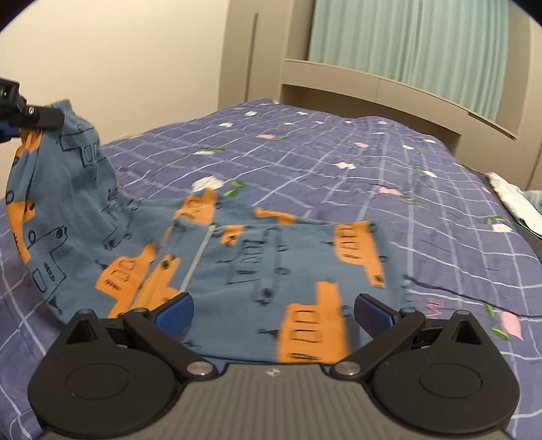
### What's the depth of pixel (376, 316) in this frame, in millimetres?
Roughly 101 mm from the viewpoint.

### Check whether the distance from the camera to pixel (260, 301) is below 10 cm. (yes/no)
No

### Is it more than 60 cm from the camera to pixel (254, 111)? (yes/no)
Yes

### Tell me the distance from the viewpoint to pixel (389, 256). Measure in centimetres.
About 22.2 cm.

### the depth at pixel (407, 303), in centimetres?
18.2 cm.

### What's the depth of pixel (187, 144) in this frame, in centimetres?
That's 50.8 cm.

